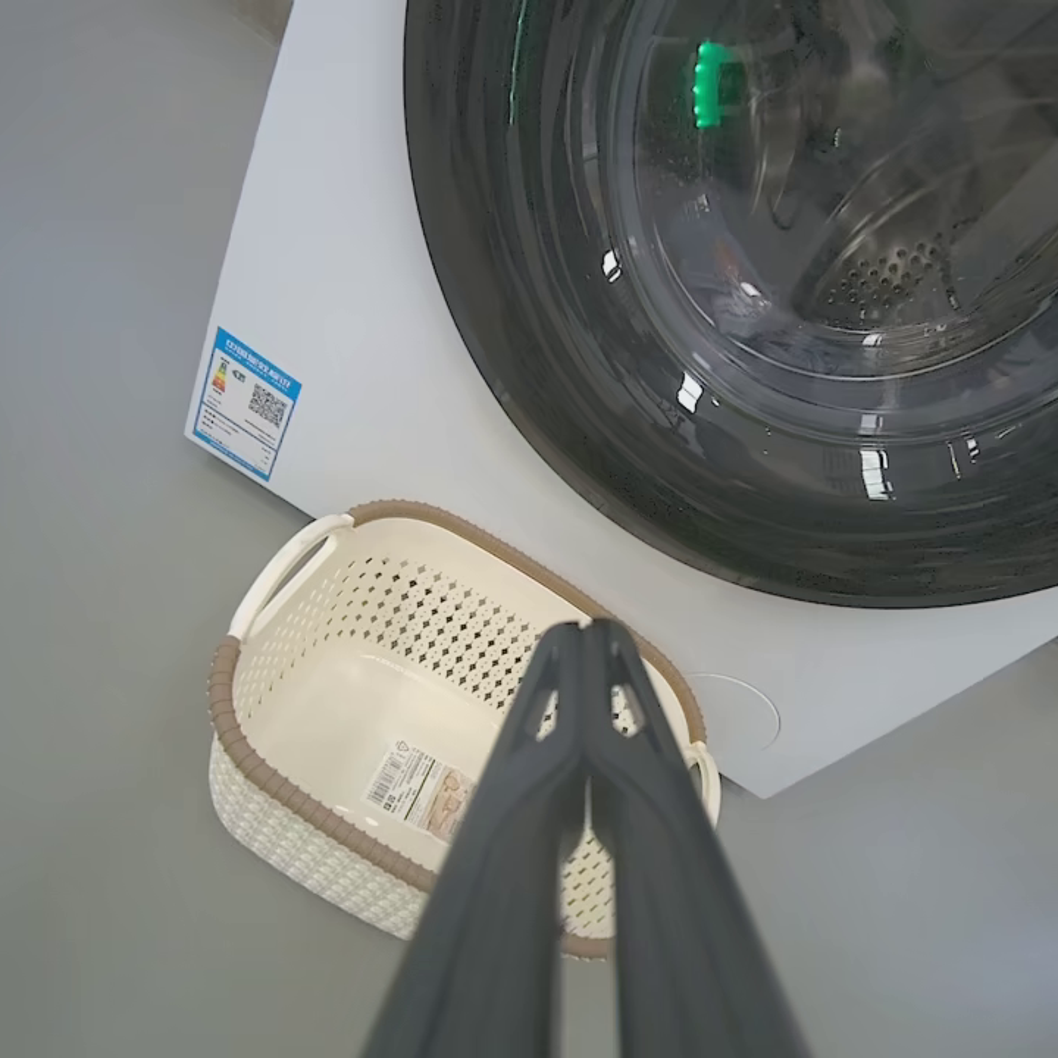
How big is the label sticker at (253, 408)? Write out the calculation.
Physical size ≈ 6.7 cm
Opposite edges: (202, 390), (287, 420)
Size in the image = √((287 - 202)² + (420 - 390)²) = 90 px
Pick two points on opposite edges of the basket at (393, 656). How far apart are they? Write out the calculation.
Physical size ≈ 22.5 cm
Opposite edges: (267, 861), (474, 528)
Size in the image = √((474 - 267)² + (861 - 528)²) = 392 px
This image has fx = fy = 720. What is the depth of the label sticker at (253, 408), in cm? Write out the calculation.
Distance from the camera = focal length · physical size / size in the image = 720 · 6.7 / 90 = 53.6 cm
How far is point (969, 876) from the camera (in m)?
0.761
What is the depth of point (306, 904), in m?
0.415
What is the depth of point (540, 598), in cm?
50.8
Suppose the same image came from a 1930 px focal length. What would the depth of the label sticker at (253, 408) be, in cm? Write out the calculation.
Distance from the camera = focal length · physical size / size in the image = 1930 · 6.7 / 90 = 143.7 cm
